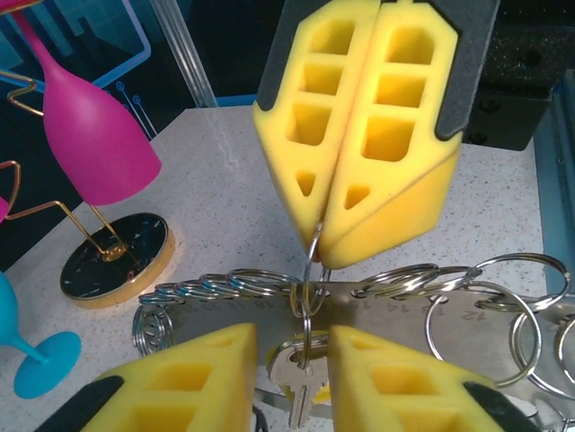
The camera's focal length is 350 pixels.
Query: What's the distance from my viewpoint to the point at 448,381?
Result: About 0.063 m.
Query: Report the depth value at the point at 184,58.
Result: About 0.802 m.
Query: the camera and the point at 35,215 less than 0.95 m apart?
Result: Yes.
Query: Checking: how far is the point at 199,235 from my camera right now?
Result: About 0.484 m.
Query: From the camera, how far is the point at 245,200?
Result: About 0.517 m.
